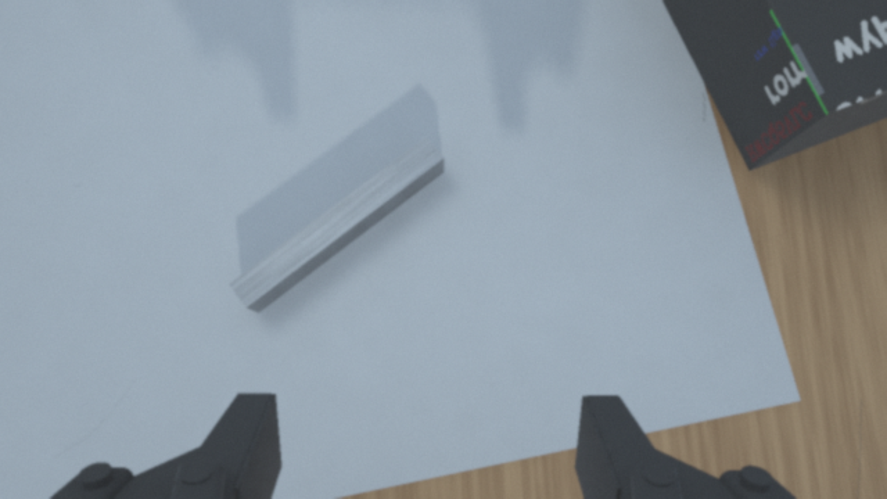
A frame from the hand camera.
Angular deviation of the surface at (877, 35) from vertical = 90°
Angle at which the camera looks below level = 78°
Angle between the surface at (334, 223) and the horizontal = 0°
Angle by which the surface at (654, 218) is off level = 0°
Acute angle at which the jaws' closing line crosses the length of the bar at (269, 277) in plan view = 39°
